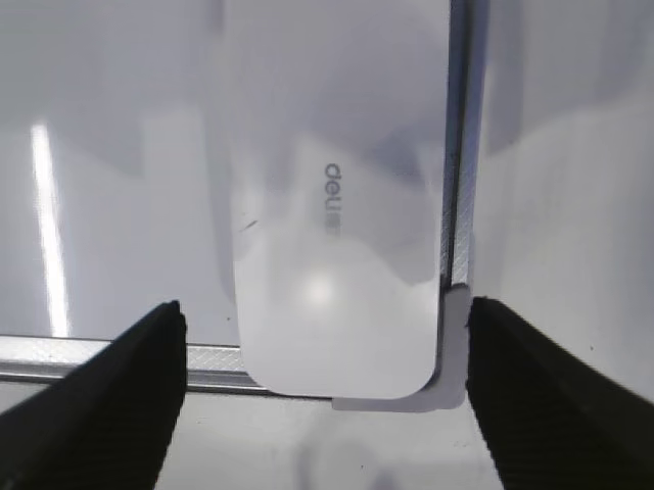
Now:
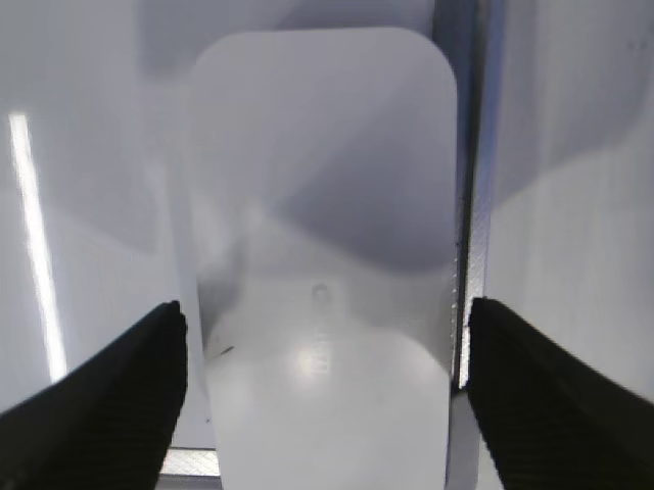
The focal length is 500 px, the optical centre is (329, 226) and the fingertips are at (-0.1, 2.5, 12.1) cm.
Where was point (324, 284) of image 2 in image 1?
[335, 164]
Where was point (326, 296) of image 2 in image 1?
[336, 171]
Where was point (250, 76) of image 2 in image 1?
out of view
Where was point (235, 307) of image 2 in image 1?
[256, 180]
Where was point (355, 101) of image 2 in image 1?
out of view
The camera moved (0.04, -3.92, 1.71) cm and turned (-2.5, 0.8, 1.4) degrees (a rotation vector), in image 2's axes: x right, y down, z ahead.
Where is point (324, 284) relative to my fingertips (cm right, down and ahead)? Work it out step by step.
Match in image 1: (335, 164)
Lens distortion: small
With the camera's turn undone = (335, 164) rotated by (2.5, -0.8, -1.4) degrees = (326, 142)
Parallax in y = 142 − 284 = -142 px
Pixels from centre = 142 − 226 = -84 px
Depth = (focal length × move down − pixels from centre × move ahead) ÷ parallax = (500 × (-3.92) − (-84) × 1.71) ÷ (-142) = (-1960 − (-143.64)) ÷ (-142) = -1816.36 ÷ (-142) = 12.8 cm
Right of the camera = (x − centre x) × depth ÷ focal length = (324 − 329) × 12.8 ÷ 500 = -0.1 cm
Down from the camera = (y − centre y) × depth ÷ focal length = (284 − 226) × 12.8 ÷ 500 = 1.5 cm
Offset = (right, down, depth) − fingertips = (-0.1, 1.5, 12.8) − (-0.1, 2.5, 12.1) = (0.0, -1.0, 0.7) cm
Would the fingertips close on that exact spot? maybe
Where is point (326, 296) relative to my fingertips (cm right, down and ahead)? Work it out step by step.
Match in image 1: (336, 171)
Lens distortion: small
With the camera's turn undone = (336, 171) rotated by (2.5, -0.8, -1.4) degrees = (327, 149)
Parallax in y = 149 − 296 = -147 px
Pixels from centre = 149 − 226 = -77 px
Depth = (focal length × move down − pixels from centre × move ahead) ÷ parallax = (500 × (-3.92) − (-77) × 1.71) ÷ (-147) = (-1960 − (-131.67)) ÷ (-147) = -1828.33 ÷ (-147) = 12.4 cm
Right of the camera = (x − centre x) × depth ÷ focal length = (326 − 329) × 12.4 ÷ 500 = -0.1 cm
Down from the camera = (y − centre y) × depth ÷ focal length = (296 − 226) × 12.4 ÷ 500 = 1.7 cm
Offset = (right, down, depth) − fingertips = (-0.1, 1.7, 12.4) − (-0.1, 2.5, 12.1) = (0.0, -0.8, 0.3) cm
Would the fingertips close on that exact spot? maybe
